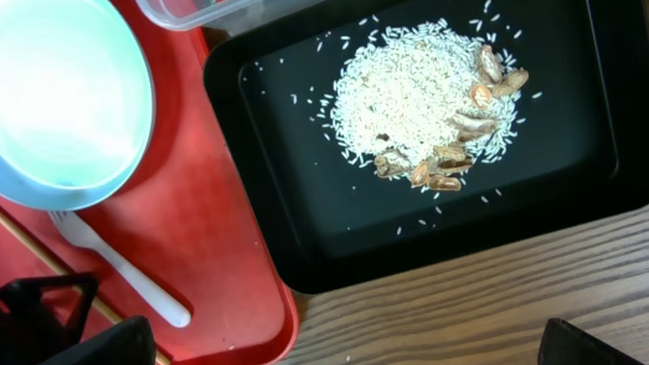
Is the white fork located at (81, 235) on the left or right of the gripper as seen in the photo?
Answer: Left.
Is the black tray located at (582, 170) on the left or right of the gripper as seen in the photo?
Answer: Right.
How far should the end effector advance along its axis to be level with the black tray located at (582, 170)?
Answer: 19.9cm.
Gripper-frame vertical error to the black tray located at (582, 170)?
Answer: Down: 3.7cm.
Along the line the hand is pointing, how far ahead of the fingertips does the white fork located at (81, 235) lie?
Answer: 21.9cm.
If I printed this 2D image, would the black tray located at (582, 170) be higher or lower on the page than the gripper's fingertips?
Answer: Higher.
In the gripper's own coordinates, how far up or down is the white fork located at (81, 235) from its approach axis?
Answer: Down: 10.5cm.
